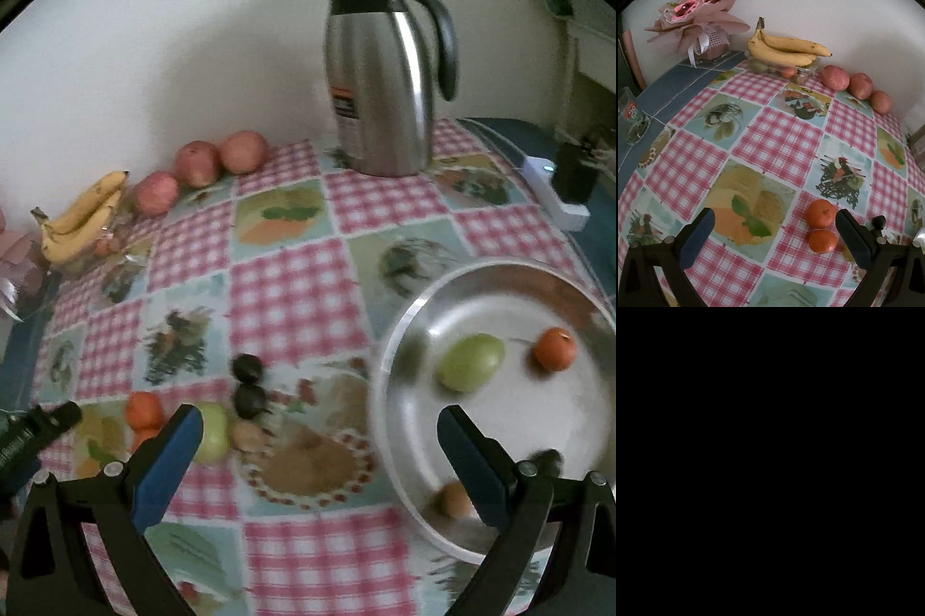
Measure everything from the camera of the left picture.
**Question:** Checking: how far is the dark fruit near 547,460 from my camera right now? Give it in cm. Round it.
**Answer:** It's about 13 cm away.

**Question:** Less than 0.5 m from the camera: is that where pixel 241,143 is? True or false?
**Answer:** true

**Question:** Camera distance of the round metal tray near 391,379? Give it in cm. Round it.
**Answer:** I'd estimate 19 cm.

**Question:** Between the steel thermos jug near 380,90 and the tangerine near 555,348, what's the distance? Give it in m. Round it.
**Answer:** It comes to 0.30 m.

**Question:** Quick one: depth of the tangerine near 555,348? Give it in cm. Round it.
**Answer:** About 16 cm from the camera.

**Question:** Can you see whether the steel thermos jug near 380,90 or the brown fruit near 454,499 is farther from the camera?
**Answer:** That's the steel thermos jug.

